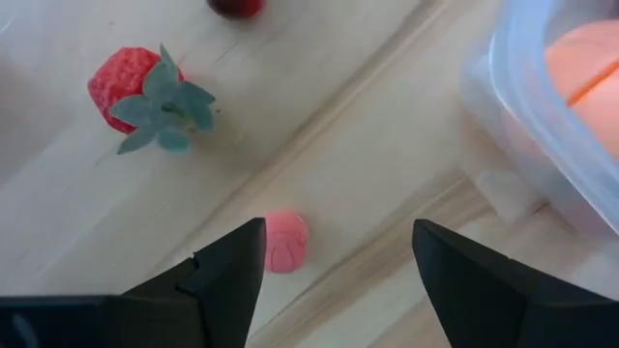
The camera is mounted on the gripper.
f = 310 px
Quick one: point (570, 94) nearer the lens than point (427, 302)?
Yes

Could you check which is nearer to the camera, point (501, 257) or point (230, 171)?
point (501, 257)

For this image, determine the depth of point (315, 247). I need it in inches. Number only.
5.8

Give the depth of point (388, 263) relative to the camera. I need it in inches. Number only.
5.9

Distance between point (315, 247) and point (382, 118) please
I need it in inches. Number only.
2.6

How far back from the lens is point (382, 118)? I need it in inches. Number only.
5.4

